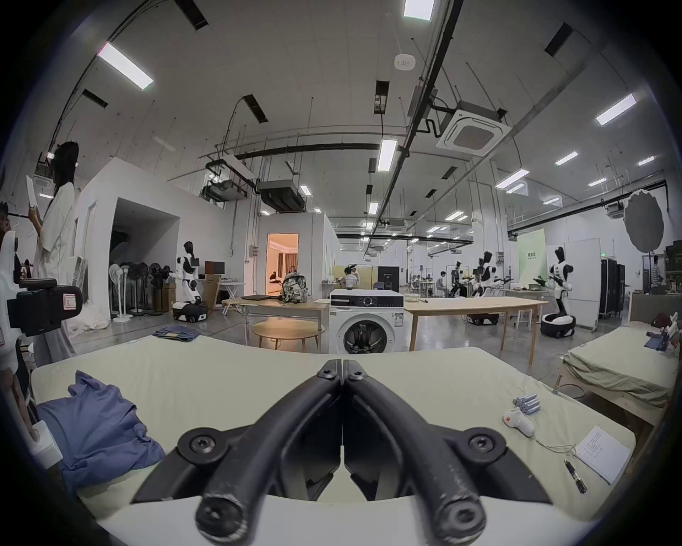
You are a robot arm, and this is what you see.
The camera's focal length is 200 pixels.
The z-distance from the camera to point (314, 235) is 657 centimeters.
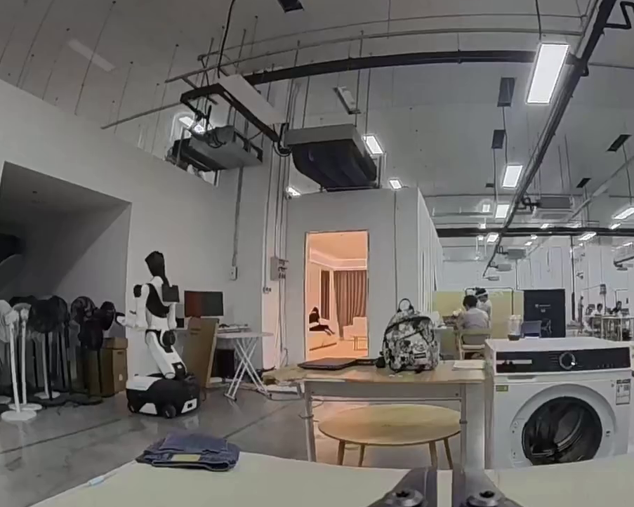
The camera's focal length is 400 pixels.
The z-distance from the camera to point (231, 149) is 603 centimeters.
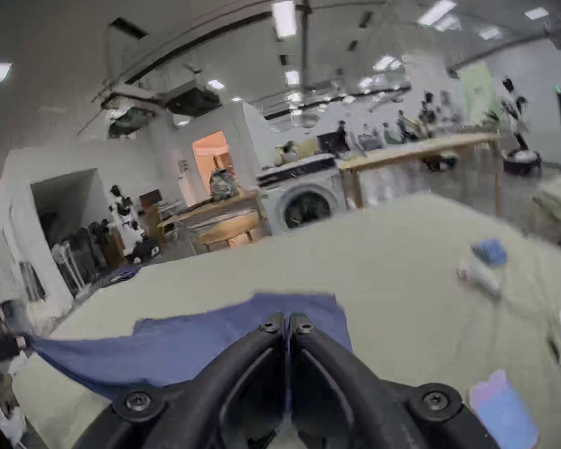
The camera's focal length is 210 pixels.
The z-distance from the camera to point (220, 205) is 173 centimeters.
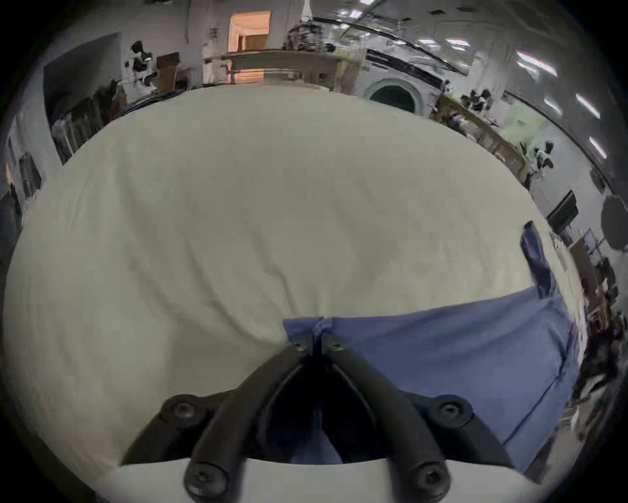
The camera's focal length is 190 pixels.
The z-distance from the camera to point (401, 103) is 91 centimeters.
